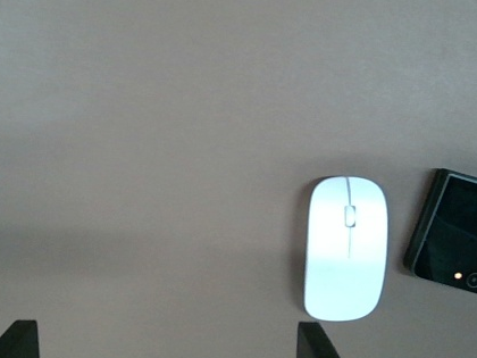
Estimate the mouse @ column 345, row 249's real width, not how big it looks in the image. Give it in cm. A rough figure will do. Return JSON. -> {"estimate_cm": 6}
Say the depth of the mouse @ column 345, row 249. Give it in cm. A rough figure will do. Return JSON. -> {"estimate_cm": 32}
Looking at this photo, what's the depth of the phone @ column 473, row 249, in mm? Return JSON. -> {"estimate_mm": 327}
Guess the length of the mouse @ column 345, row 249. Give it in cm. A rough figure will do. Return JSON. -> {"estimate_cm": 11}
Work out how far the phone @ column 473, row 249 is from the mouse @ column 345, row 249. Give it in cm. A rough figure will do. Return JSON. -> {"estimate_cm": 10}
